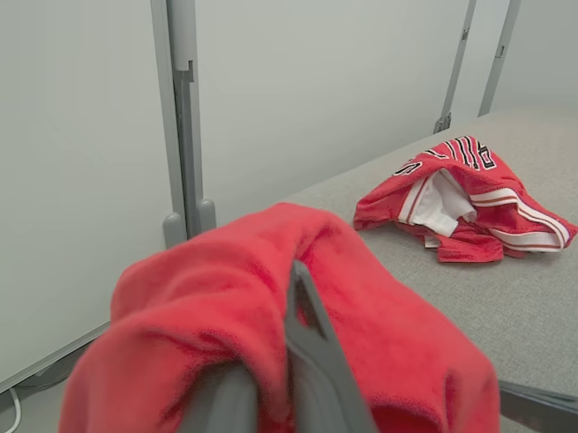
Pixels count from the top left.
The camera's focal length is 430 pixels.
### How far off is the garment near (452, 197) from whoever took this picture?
47.6cm or so.

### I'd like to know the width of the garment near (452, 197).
My estimate is 19.8cm.

